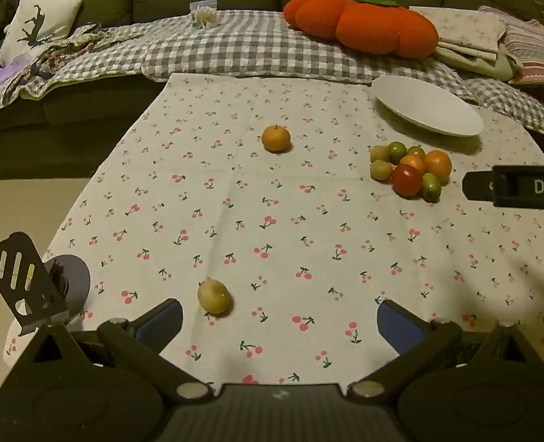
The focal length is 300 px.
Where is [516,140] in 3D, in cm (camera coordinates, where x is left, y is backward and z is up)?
(-50.6, -45.1, 17.3)

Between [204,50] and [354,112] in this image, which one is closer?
[354,112]

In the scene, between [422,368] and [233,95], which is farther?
[233,95]

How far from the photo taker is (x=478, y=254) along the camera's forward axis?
0.270 m

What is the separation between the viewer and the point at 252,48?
0.530m

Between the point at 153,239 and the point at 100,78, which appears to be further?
the point at 100,78

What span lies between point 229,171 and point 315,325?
8.13 inches

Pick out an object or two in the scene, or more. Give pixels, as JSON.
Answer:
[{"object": "dark bar", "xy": [541, 189]}]

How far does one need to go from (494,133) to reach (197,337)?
63.0 centimetres

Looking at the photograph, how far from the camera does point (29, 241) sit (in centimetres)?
17.3

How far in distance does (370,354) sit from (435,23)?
916 millimetres

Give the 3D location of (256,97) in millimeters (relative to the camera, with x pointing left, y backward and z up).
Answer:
(28, -487, 213)

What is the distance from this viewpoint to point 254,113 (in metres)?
0.448

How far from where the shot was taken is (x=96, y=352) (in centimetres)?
8.1

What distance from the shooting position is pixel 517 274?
250 mm

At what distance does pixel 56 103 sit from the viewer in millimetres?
587

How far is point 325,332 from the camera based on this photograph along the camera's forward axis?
0.730 ft

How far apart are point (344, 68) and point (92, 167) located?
733 mm
